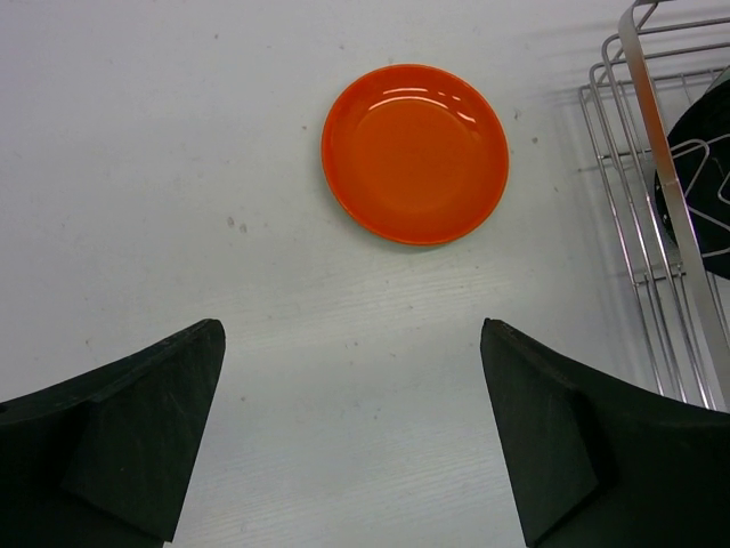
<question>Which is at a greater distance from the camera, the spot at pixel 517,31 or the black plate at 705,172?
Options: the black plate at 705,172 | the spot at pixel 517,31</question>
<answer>the spot at pixel 517,31</answer>
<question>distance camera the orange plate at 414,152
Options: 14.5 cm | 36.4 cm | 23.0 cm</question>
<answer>36.4 cm</answer>
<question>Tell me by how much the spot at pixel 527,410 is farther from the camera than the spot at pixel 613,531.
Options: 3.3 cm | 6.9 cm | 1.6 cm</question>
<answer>3.3 cm</answer>
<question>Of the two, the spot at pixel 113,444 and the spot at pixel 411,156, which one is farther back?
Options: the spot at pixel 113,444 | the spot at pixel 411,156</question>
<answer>the spot at pixel 411,156</answer>
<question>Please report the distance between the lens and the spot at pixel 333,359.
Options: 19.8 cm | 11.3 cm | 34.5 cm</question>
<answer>34.5 cm</answer>
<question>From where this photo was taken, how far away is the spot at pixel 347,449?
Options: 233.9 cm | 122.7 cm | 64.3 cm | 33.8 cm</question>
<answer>33.8 cm</answer>
